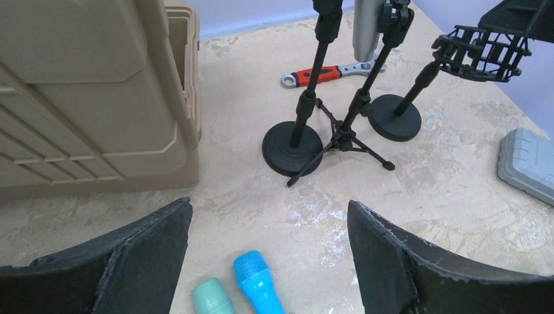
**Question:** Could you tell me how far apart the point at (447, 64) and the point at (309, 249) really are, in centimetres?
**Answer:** 32.5 centimetres.

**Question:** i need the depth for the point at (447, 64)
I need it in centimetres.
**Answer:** 37.8 centimetres.

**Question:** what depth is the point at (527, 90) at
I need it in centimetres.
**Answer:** 64.8 centimetres.

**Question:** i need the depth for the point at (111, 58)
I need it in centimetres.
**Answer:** 13.6 centimetres.

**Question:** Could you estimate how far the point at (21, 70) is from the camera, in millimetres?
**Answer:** 132 millimetres.

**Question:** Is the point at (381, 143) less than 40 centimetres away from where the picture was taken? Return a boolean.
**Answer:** False

